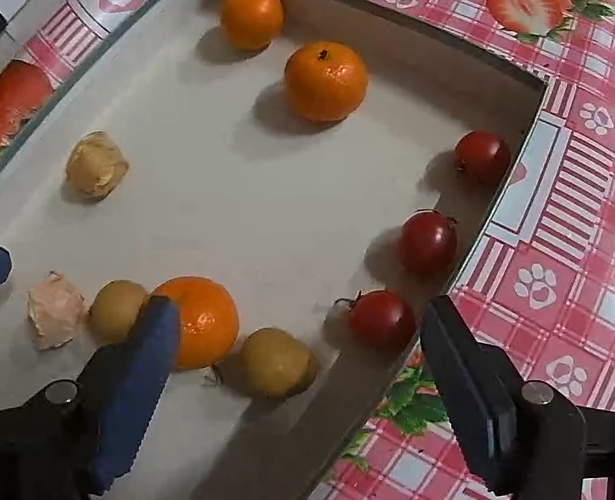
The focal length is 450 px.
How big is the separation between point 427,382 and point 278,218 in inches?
3.56

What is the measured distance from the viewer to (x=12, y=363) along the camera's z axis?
0.610 ft

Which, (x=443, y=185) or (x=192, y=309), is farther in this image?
(x=443, y=185)

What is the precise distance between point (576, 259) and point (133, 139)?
21.9 cm

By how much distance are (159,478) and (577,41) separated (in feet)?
0.97

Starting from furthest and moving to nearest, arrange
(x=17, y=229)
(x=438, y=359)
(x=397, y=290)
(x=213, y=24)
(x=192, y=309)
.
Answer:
(x=213, y=24), (x=17, y=229), (x=397, y=290), (x=192, y=309), (x=438, y=359)

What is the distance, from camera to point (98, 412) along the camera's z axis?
2.93 inches

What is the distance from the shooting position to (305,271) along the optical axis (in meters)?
0.18

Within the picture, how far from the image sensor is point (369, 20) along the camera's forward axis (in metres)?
0.19

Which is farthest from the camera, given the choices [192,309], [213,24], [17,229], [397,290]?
[213,24]

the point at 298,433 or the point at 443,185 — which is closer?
the point at 298,433

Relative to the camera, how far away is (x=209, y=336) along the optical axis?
0.15 meters

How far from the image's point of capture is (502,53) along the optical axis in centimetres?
20.2

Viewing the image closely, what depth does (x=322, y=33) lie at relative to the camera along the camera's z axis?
212 mm

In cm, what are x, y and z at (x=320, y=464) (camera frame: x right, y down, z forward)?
(0.5, 8.1, 15.6)

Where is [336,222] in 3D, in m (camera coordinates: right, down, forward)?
(0.012, -0.011, 0.185)

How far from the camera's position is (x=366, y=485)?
153 millimetres

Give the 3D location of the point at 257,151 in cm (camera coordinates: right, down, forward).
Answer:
(-2.3, -4.5, 20.1)

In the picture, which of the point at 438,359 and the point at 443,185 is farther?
the point at 443,185

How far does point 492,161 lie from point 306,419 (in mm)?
122

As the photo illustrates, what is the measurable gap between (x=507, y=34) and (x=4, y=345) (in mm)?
311

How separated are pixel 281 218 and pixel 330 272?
0.103 feet

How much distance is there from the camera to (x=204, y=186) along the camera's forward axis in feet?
0.66
